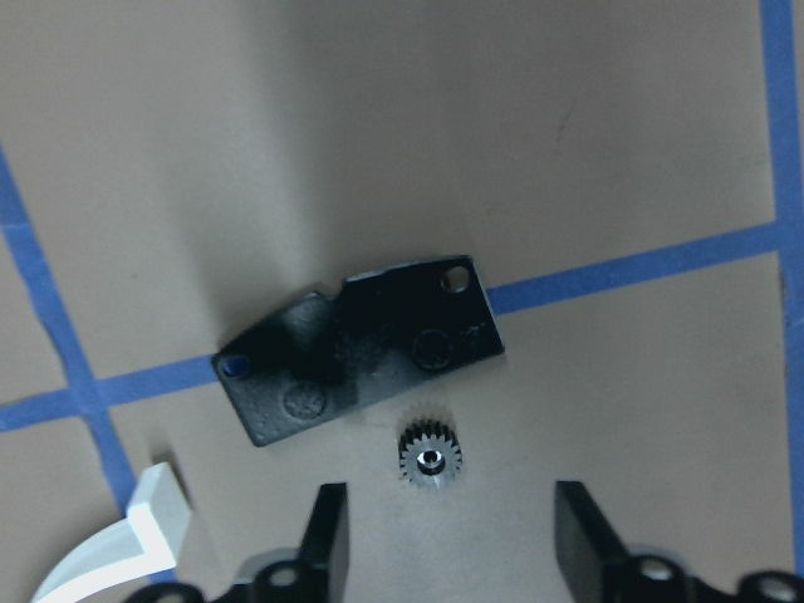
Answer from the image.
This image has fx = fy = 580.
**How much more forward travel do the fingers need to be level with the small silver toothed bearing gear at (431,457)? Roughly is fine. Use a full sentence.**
Counting only the direction the gripper points, the small silver toothed bearing gear at (431,457) is ahead of the jaw tips by 4 cm.

